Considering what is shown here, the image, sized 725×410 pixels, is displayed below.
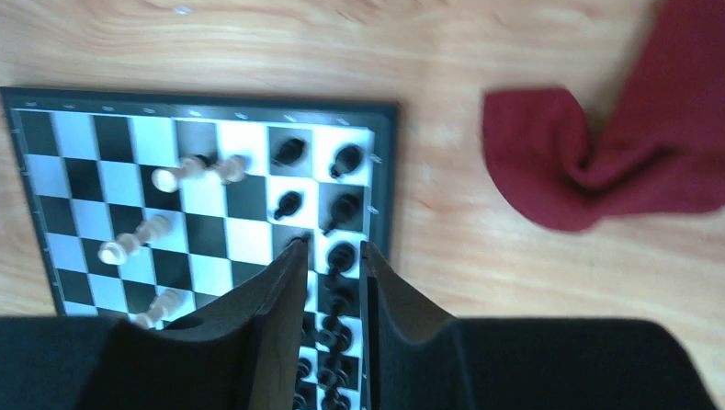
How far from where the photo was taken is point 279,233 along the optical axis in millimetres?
257

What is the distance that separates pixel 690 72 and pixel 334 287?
0.21 metres

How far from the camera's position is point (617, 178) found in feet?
0.60

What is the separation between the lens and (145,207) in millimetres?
272

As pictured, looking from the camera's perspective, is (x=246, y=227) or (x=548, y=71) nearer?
(x=548, y=71)

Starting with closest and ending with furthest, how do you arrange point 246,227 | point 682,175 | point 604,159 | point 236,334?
point 236,334 < point 604,159 < point 682,175 < point 246,227

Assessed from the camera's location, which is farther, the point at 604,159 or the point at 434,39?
the point at 434,39

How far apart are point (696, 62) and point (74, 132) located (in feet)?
1.15

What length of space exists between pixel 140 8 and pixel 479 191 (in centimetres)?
24.0

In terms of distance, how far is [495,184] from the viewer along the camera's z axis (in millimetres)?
215

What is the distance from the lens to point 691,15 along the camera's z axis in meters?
0.17

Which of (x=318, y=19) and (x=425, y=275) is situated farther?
(x=425, y=275)

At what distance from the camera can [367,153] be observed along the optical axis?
0.23 meters

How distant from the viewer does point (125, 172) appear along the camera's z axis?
0.871 feet

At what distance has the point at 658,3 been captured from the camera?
7.48 inches

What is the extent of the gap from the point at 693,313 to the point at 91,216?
402 millimetres

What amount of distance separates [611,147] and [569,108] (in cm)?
3.6

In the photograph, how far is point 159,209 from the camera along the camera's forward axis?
27.0 centimetres

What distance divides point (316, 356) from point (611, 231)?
20.7 cm

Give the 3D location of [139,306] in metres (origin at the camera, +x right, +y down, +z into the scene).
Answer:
(-0.177, 0.080, 0.306)

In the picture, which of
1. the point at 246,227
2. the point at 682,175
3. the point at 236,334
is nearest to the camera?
the point at 236,334

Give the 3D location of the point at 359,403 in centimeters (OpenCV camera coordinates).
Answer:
(-0.2, 14.4, 28.9)

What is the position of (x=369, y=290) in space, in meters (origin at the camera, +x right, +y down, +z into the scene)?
(0.002, 0.020, 0.095)
